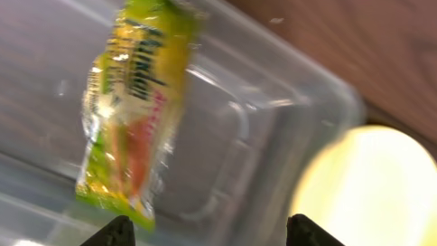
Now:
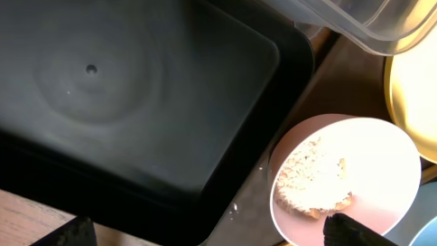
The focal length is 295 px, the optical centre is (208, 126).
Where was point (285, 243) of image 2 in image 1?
out of view
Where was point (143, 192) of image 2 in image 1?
out of view
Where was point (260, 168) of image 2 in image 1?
out of view
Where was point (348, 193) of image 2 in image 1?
out of view
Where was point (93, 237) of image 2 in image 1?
on the gripper
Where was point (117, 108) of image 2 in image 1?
out of view
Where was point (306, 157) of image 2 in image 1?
out of view
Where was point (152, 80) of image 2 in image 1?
out of view
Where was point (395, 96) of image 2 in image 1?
out of view
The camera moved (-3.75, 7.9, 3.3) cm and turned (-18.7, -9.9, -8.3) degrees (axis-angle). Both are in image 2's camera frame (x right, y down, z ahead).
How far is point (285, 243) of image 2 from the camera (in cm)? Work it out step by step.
Match in image 1: out of view, so can't triangulate
Depth ~ 29.3 cm
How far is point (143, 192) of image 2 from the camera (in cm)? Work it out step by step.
Match in image 1: out of view, so can't triangulate
Depth ~ 25.7 cm
